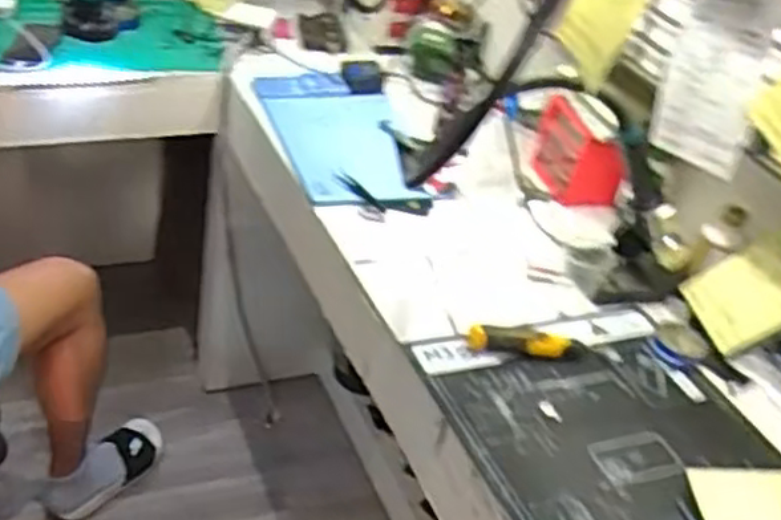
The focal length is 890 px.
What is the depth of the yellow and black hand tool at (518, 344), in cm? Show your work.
Opposite edges: (465, 333), (585, 349)
Actual size across the line of sight ≈ 14.2 cm
Size in pixels = √((585 - 465)² + (349 - 333)²) = 121 px
Depth = focal length × actual size / size in pixels = 890 × 14.2 / 121 = 104.4 cm
